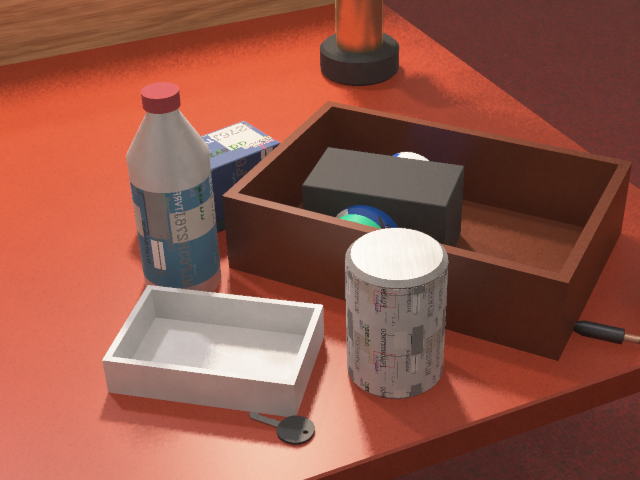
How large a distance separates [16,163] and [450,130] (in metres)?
0.460

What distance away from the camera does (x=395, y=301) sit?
726 millimetres

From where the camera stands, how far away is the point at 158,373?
774mm

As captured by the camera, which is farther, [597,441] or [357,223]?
[597,441]

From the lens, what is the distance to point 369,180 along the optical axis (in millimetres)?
902

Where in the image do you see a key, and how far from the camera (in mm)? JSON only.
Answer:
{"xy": [289, 428], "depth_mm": 755}

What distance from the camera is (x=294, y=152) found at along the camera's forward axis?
3.195 feet

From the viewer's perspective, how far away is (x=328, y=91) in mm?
1226

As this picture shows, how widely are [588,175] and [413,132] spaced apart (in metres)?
0.170

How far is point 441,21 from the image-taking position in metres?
3.369

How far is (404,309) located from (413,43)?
0.679 m

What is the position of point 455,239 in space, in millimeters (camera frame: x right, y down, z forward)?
(121, 0, 936)

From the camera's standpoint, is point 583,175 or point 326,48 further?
point 326,48

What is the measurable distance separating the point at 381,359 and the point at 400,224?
166 mm

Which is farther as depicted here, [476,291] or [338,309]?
[338,309]

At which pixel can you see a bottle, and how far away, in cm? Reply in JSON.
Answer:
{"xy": [173, 196], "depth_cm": 83.2}

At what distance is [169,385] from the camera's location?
77.8 centimetres

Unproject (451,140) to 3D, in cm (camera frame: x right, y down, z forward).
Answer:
(12.4, -9.4, 98.2)

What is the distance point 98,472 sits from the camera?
2.389 feet
